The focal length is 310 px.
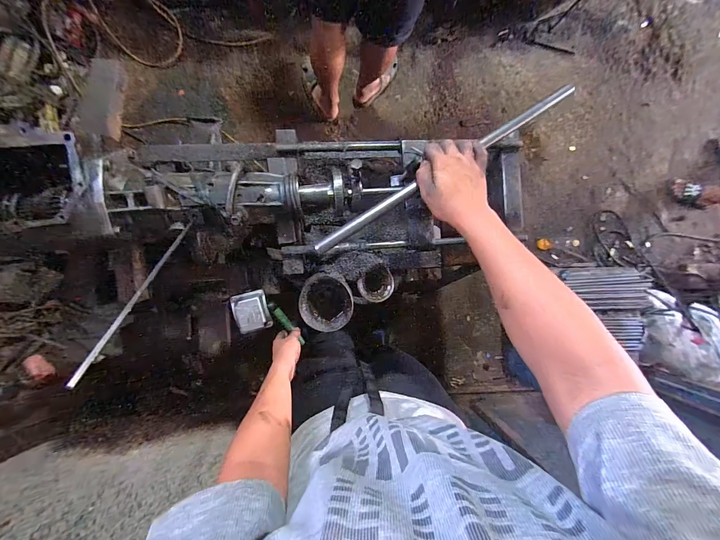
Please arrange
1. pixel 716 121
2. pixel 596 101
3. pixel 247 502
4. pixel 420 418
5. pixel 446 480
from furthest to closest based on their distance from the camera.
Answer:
pixel 716 121 > pixel 596 101 > pixel 420 418 > pixel 247 502 > pixel 446 480

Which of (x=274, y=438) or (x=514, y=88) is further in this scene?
(x=514, y=88)

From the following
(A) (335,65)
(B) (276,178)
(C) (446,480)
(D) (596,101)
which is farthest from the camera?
(D) (596,101)

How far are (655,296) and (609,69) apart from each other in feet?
3.693

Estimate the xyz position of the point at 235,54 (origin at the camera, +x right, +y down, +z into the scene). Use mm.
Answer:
(-519, -902, 1274)

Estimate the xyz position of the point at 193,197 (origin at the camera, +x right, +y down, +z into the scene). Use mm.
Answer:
(-284, -124, 520)

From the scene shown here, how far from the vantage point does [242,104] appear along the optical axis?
1.307 metres

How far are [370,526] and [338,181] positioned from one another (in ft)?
1.573

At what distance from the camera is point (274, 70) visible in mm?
1294

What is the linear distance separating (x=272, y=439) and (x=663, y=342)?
1.692m

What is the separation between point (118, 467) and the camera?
0.964 meters

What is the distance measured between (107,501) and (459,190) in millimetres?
1155

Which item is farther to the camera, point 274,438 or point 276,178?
point 276,178

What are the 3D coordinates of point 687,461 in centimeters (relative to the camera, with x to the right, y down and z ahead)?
(23.1, 13.5, 21.5)

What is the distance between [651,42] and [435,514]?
2381mm

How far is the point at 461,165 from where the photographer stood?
0.427 meters

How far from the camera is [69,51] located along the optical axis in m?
1.168

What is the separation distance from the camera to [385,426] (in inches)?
15.06

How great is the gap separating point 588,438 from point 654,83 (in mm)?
2211

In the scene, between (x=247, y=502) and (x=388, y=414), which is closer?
(x=247, y=502)

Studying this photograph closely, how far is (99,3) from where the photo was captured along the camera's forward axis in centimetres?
116.4

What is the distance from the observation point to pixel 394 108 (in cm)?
135.8

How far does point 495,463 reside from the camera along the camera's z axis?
334 millimetres
